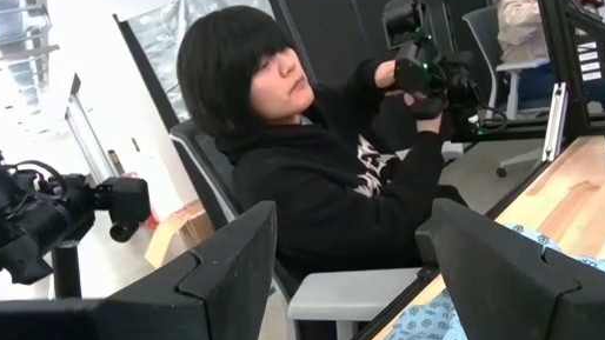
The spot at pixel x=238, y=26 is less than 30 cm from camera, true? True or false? False.
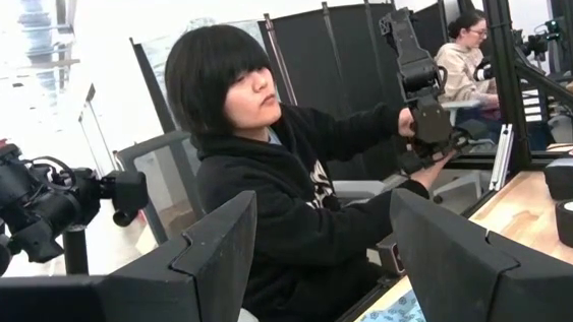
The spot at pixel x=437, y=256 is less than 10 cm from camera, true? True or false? True.
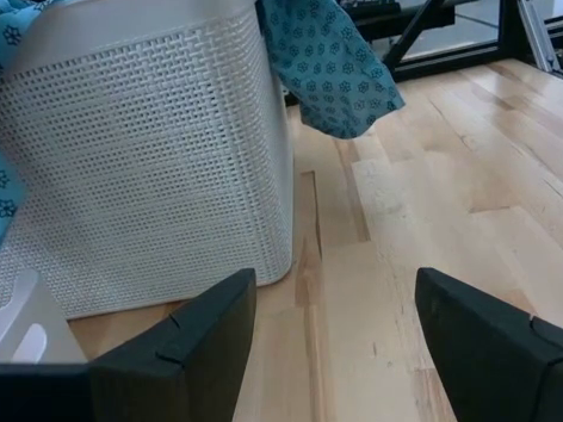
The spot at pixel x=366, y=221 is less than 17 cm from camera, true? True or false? False.
